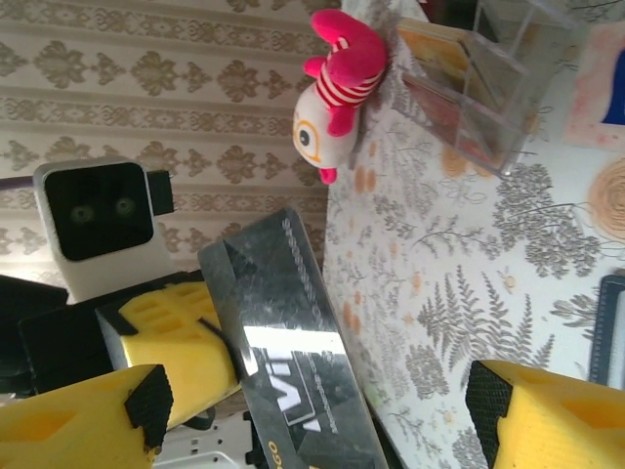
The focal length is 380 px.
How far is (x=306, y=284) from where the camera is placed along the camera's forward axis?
9.3 cm

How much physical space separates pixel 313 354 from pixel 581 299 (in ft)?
0.590

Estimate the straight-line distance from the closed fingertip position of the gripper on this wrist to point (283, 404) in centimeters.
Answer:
2.4

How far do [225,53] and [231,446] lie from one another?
581mm

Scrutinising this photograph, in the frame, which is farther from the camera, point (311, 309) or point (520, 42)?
point (520, 42)

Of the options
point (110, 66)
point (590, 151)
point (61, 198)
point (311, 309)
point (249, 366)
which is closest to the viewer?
point (311, 309)

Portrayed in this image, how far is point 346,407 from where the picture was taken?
0.095 metres

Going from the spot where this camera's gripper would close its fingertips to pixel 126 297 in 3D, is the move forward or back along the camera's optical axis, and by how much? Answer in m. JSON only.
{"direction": "forward", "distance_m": 0.084}

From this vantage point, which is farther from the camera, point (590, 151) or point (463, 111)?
point (463, 111)

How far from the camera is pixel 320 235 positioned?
758mm

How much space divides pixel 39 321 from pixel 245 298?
0.106m

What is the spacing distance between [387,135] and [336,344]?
381 millimetres

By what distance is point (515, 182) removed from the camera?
0.250 meters

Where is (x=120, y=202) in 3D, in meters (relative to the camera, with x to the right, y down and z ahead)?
(-0.091, -0.015, 0.177)

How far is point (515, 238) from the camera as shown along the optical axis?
25.1 cm

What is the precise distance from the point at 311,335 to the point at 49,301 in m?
0.205

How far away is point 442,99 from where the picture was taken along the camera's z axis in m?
0.246

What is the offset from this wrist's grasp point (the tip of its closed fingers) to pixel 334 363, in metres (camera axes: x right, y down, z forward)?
(0.004, -0.004, 0.001)

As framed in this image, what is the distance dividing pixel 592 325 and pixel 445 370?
0.493ft

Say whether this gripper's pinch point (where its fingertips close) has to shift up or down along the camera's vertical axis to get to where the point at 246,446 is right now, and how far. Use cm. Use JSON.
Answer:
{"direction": "down", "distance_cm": 20.5}

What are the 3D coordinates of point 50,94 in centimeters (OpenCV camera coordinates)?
(-41.2, -21.7, 58.6)

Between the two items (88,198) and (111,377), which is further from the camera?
(88,198)

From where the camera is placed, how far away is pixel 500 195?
263mm

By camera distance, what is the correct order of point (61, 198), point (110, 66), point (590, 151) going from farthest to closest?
point (110, 66) → point (590, 151) → point (61, 198)

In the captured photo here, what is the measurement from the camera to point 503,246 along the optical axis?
262 millimetres

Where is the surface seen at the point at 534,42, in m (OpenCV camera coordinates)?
(0.125, -0.110, 0.215)

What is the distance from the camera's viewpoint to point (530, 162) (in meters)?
0.238
